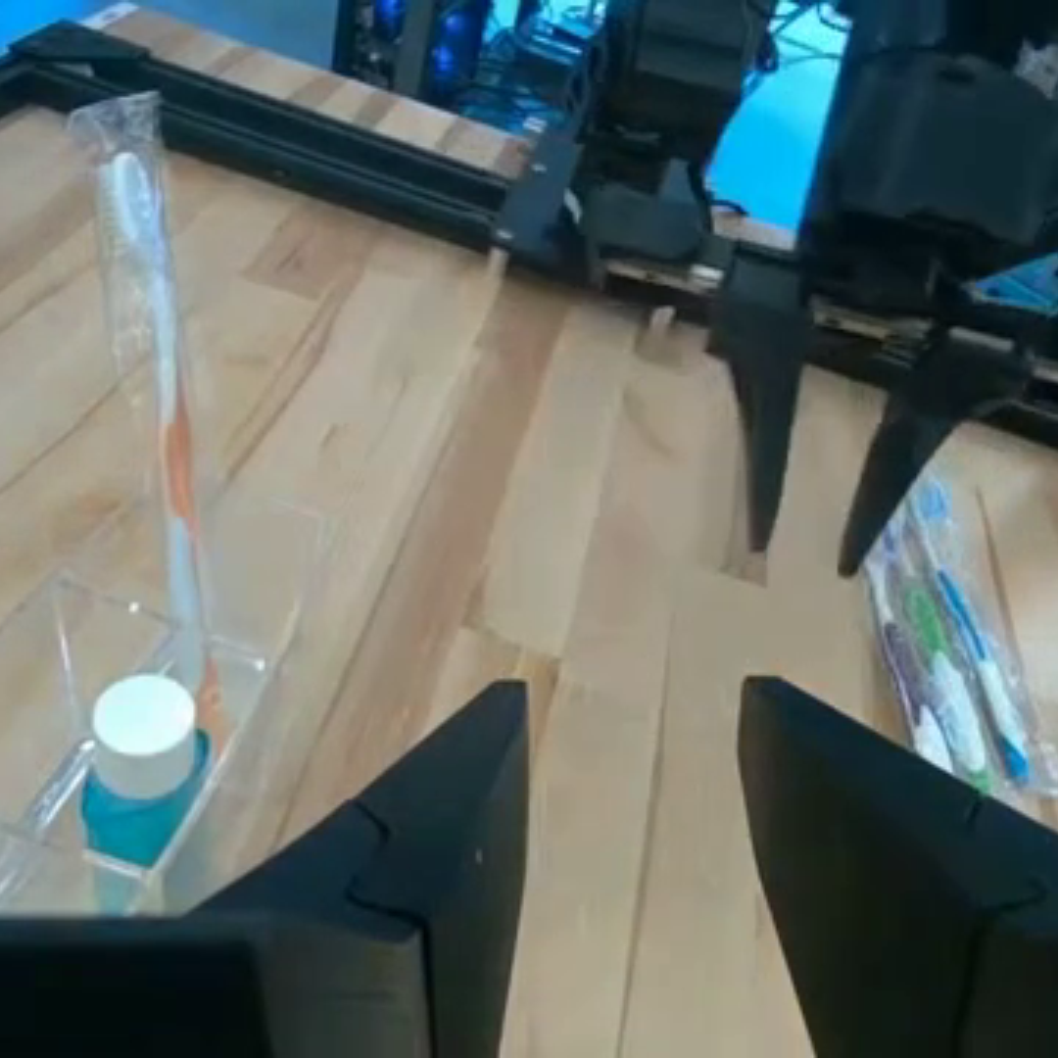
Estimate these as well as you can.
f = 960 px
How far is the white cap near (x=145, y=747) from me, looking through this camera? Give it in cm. 21.5
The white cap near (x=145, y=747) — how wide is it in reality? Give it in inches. 0.8
